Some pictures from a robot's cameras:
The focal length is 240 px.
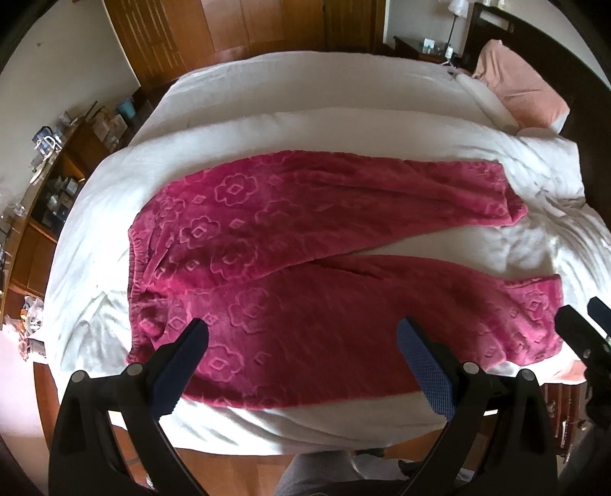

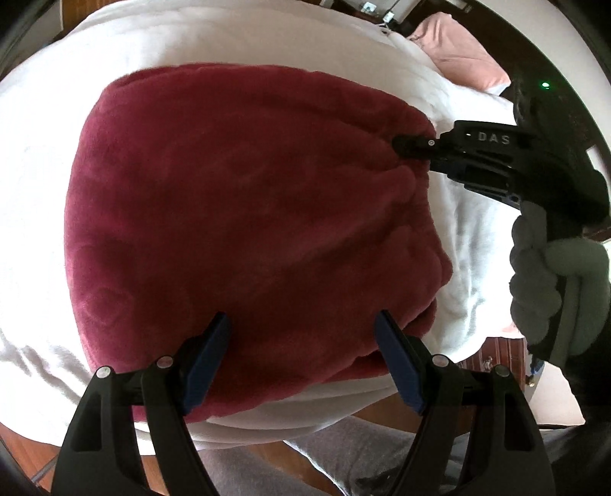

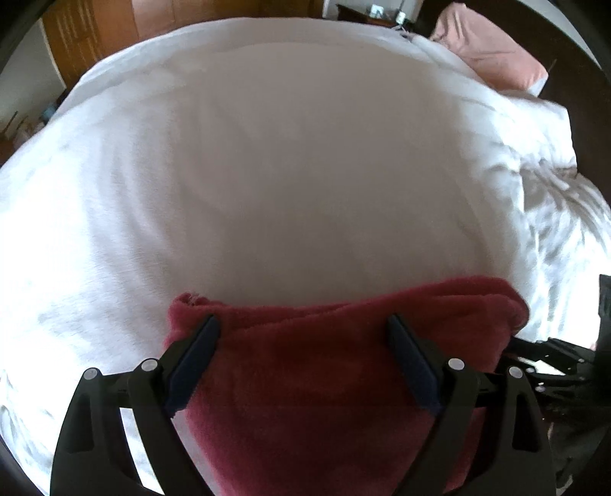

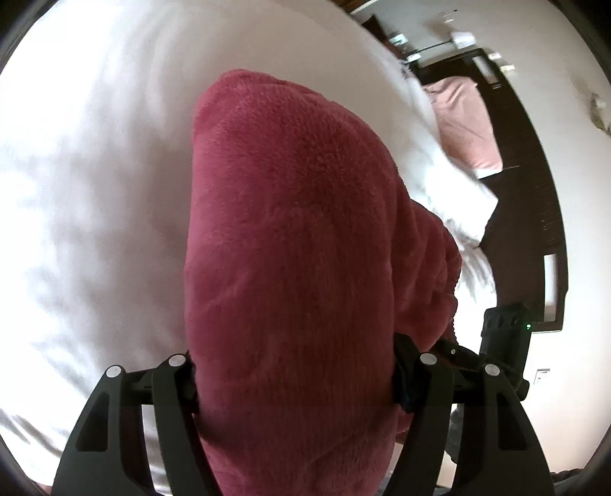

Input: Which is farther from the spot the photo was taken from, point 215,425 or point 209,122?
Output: point 209,122
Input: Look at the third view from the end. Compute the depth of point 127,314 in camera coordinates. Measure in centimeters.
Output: 9.5
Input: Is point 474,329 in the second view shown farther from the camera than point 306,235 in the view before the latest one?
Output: Yes
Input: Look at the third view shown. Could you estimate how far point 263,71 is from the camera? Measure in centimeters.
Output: 21.4
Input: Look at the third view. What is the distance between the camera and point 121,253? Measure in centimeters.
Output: 16.0
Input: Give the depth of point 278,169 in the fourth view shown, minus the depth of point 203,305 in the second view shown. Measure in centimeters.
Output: -2.0
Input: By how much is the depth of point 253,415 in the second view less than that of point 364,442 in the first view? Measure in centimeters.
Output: 13.1
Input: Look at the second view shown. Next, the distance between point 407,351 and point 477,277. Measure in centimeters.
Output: 35.1
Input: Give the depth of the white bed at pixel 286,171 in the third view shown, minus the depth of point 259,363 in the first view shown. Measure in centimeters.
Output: -14.8
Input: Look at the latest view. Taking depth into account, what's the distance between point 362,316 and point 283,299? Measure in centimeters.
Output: 3.2
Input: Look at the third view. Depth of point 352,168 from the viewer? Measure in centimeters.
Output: 20.1
